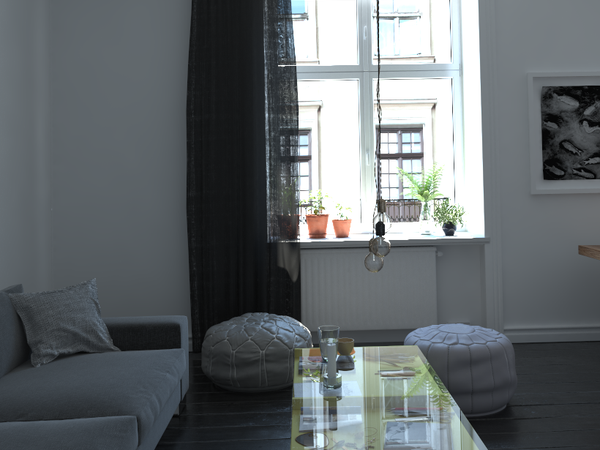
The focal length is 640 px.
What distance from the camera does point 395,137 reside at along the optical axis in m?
5.12

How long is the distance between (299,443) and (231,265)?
639 centimetres

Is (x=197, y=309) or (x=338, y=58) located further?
(x=338, y=58)

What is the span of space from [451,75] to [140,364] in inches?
132

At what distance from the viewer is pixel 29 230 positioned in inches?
170

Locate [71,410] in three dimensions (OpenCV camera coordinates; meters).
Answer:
(-0.87, 0.70, 2.55)

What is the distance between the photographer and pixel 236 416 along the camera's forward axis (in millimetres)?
3469

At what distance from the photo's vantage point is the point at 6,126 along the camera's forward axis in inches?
156

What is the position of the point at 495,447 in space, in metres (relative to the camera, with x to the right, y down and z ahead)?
(0.89, 1.00, 3.00)

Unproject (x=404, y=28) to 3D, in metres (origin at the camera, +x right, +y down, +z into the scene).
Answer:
(0.84, -1.58, 5.06)

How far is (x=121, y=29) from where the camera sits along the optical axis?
4.59 meters

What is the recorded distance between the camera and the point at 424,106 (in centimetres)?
511

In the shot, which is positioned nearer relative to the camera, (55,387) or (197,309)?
(55,387)

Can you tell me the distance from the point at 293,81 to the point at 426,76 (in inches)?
48.2

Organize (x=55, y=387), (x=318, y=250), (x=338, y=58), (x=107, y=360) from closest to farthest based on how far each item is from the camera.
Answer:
(x=55, y=387) < (x=107, y=360) < (x=318, y=250) < (x=338, y=58)

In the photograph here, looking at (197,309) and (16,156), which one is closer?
(16,156)

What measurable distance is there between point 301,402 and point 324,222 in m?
5.96

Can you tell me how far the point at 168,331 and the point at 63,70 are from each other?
228cm

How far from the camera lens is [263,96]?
14.7 ft

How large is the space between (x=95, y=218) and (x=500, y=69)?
3.13 m

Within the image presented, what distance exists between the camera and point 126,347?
11.3 ft

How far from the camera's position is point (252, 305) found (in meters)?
4.63

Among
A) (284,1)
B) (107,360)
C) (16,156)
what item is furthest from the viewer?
(284,1)
